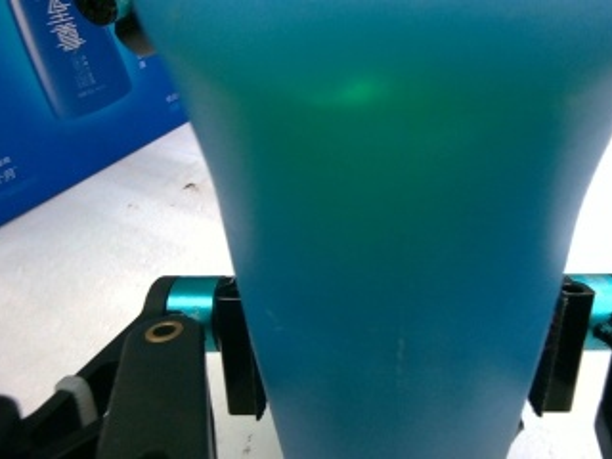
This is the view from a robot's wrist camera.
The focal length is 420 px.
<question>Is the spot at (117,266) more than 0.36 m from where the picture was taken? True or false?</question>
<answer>False</answer>
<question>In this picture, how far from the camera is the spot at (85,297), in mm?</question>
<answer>235 mm</answer>
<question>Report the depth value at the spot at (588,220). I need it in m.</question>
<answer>0.237 m</answer>
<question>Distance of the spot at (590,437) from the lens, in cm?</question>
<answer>14.4 cm</answer>
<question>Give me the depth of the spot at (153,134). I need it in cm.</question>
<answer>38.3 cm</answer>
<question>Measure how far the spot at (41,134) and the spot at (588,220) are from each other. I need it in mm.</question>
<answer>367 mm</answer>
